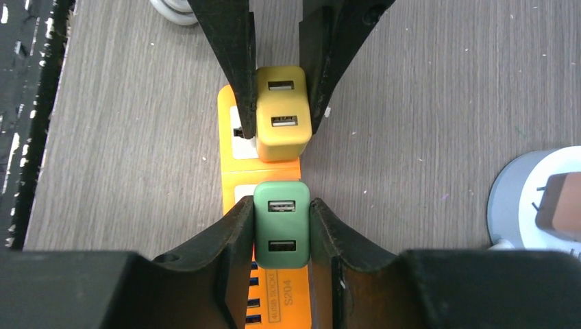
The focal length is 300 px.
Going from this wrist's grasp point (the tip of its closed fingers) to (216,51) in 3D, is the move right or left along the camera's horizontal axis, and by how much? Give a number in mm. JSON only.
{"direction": "left", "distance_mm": 23}

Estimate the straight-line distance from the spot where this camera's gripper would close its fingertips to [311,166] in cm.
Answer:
7.4

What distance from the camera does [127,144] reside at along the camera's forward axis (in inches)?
8.11

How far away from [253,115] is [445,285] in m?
0.123

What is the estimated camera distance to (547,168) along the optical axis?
20.5cm

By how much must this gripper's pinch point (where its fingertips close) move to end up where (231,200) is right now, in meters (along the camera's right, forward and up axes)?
(-0.029, 0.024, -0.001)

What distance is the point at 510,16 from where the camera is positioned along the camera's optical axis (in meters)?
0.250

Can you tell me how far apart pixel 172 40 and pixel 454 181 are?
0.782 ft

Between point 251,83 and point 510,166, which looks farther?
point 510,166

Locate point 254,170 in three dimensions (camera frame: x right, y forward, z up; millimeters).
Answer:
(-19, 177, -1)

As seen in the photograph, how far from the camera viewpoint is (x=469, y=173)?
23.0 cm

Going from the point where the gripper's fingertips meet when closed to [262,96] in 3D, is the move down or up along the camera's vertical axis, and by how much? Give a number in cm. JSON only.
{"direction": "up", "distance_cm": 5.2}

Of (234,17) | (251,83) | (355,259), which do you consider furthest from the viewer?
(251,83)

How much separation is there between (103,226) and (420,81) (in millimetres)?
257

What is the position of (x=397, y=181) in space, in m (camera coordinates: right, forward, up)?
(0.084, 0.224, -0.010)

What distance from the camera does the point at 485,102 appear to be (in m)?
0.238

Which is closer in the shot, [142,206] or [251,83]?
[251,83]

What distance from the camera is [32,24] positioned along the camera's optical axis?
20.8 cm

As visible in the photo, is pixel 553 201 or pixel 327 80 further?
pixel 553 201

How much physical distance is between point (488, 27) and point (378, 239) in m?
0.201

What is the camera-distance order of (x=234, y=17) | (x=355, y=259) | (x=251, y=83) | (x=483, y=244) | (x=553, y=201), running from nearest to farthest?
(x=355, y=259)
(x=234, y=17)
(x=251, y=83)
(x=553, y=201)
(x=483, y=244)

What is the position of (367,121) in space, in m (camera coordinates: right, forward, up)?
(0.062, 0.226, 0.035)

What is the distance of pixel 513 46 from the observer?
0.809 feet

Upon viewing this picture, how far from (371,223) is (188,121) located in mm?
152

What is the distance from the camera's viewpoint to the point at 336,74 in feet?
0.420

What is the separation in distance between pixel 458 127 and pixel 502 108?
0.043 meters

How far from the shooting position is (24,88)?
0.664ft
